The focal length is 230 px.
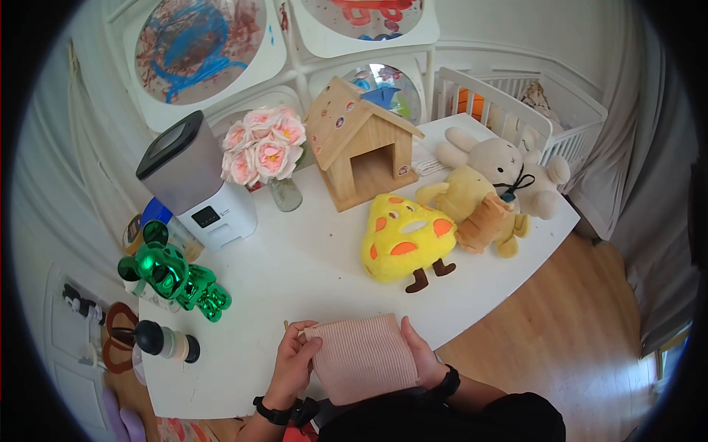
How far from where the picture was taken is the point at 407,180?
583 mm

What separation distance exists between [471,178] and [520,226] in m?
0.16

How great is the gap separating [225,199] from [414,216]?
424 millimetres

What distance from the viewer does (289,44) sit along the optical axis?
0.46 m

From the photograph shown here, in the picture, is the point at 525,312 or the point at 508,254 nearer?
the point at 508,254

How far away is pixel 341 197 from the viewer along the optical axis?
54.8 centimetres

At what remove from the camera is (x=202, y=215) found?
434 millimetres

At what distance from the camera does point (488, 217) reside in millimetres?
359

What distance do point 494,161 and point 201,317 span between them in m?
0.81

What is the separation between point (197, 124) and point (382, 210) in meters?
0.42

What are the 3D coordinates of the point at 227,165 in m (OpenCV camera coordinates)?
(-0.274, -0.105, 0.405)

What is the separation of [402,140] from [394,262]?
0.894 ft

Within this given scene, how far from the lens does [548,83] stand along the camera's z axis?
3.125 ft

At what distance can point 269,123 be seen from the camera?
0.39 m

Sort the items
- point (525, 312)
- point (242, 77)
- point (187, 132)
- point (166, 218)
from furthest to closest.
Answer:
1. point (525, 312)
2. point (242, 77)
3. point (166, 218)
4. point (187, 132)

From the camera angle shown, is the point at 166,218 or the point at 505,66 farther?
the point at 505,66

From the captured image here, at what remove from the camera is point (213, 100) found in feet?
1.42

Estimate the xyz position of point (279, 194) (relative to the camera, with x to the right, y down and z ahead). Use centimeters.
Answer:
(-20.0, -5.4, 54.0)

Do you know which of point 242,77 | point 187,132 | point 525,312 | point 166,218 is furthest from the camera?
point 525,312

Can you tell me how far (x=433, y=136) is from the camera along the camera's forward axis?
2.350ft

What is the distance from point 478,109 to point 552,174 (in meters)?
0.52

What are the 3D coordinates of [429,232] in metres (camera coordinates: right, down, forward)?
(0.123, 0.028, 0.391)
